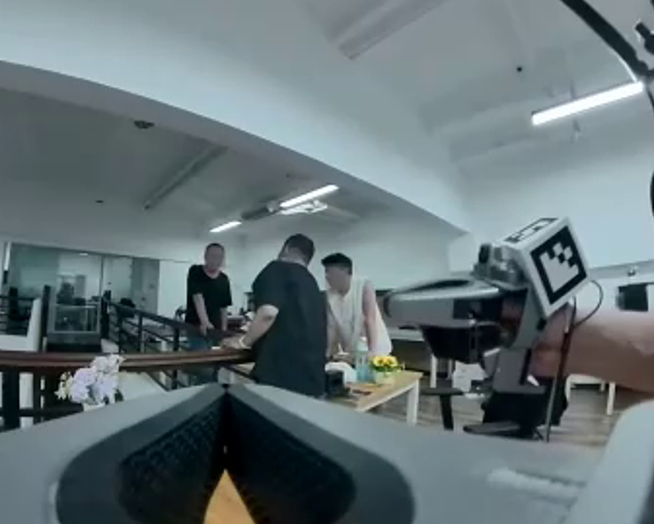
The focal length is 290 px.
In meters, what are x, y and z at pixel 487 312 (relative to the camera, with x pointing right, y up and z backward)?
(0.146, -0.046, -0.270)

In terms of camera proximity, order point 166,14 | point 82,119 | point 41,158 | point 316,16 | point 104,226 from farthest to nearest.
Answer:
point 104,226, point 41,158, point 82,119, point 316,16, point 166,14

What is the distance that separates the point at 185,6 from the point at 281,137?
3.326 ft

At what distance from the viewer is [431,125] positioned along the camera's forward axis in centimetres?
364.0

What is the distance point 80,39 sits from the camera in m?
0.791

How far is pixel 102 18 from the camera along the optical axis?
867 millimetres

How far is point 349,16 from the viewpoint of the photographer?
2.204m

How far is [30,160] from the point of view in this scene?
2.894m

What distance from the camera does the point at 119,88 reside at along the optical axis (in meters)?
0.935

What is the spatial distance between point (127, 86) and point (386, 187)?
2.085 m

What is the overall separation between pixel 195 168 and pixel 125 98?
3501mm

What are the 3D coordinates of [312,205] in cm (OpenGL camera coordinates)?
(-22.3, 94.3, -493.2)

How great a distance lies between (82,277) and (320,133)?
580.8 cm

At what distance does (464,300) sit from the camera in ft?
0.874

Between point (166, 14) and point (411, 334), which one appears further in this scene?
point (411, 334)

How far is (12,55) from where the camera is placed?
561 mm

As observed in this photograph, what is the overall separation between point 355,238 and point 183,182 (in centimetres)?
338.4

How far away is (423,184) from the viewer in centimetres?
323.9

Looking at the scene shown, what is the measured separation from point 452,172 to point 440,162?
1.475ft

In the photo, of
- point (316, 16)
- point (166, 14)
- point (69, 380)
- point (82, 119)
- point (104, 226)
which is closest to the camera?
point (69, 380)

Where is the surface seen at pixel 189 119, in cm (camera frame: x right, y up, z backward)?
(-65.2, 72.4, -125.8)

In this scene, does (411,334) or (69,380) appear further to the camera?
(411,334)

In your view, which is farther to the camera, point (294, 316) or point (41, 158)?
point (41, 158)
